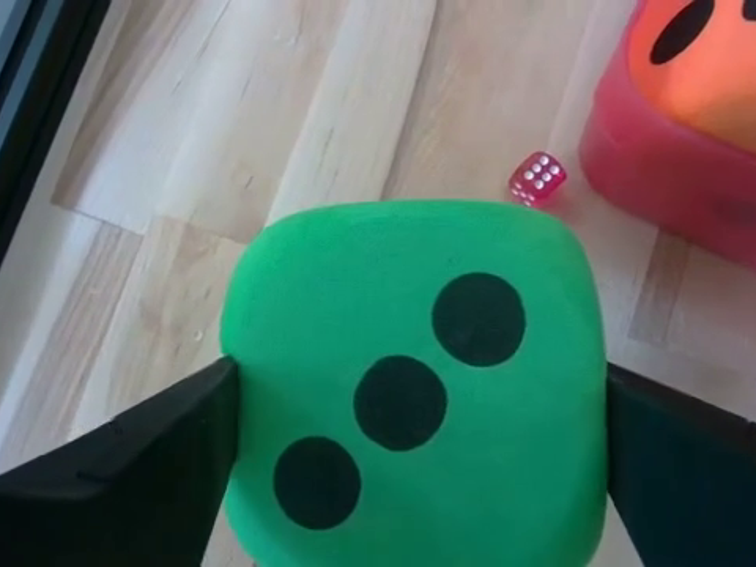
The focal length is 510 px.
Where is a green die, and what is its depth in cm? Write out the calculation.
Position in the image: (411, 328)
Edges: (241, 384), (604, 384)
Apparent size = 604 − 241 = 363 px
Physical size ≈ 6.9 cm
Distance = focal length × physical size ÷ apparent size = 510 × 6.9 ÷ 363 = 9.7 cm
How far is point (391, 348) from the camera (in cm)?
9.7
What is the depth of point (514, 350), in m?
0.09
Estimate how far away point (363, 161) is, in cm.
18.4
